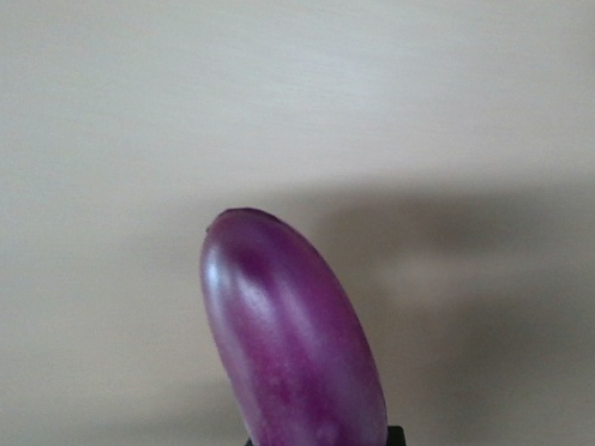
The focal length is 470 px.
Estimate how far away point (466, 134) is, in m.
0.172
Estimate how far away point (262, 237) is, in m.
0.107
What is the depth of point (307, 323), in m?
0.107
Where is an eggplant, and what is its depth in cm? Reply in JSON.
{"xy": [295, 354], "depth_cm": 10.7}
